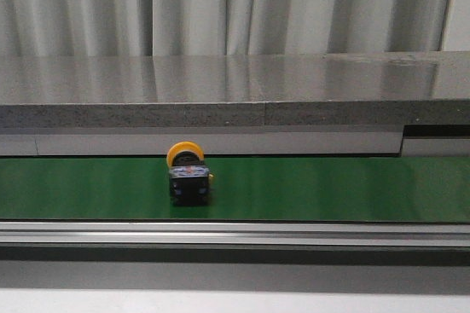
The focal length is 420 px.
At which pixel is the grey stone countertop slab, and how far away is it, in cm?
(101, 90), 128.8 cm
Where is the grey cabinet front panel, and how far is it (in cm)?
(302, 143), 68.0 cm
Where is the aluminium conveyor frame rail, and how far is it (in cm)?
(7, 232), 37.4 cm
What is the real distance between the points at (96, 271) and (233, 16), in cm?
100.2
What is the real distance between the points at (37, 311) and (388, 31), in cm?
121.7
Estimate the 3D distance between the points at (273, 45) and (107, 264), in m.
1.02
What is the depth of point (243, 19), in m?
1.18
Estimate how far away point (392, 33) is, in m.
1.21
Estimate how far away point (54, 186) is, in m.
0.42
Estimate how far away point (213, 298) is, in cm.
36.7
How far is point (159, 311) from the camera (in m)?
0.35
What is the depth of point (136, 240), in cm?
37.0
